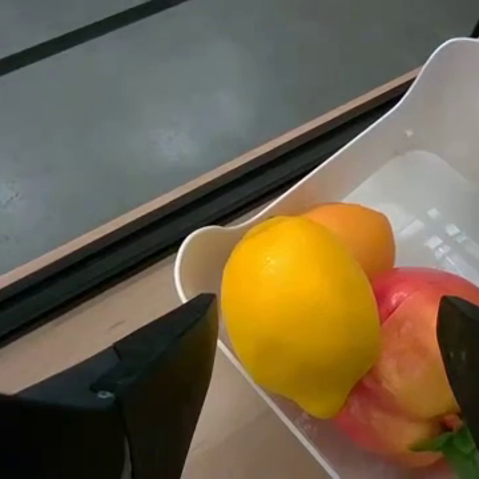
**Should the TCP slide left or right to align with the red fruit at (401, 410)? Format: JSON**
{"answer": "right"}

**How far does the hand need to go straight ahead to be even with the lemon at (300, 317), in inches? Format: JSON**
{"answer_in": 0.7}

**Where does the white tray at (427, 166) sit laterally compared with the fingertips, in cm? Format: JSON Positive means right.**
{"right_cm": 8.5}

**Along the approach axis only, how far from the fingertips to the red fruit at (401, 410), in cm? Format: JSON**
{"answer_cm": 2.4}

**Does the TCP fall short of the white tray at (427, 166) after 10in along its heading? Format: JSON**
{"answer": false}

